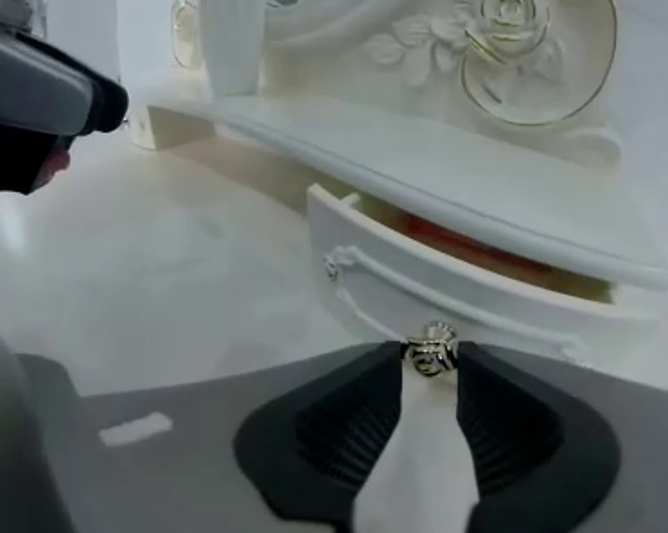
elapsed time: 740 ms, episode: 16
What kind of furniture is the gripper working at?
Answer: An ornate white dresser or vanity
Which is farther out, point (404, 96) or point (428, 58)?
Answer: Point (404, 96).
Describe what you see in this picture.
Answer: A gripper with black fingers is at a shiny metal knob in front of ornate white furniture with a carved rose and a partly open curved drawer.
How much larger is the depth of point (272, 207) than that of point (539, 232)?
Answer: 7.5 inches.
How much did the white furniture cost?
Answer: Can't tell from the photo
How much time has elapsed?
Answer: 740 ms
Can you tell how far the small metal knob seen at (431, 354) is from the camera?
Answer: 4.3 inches.
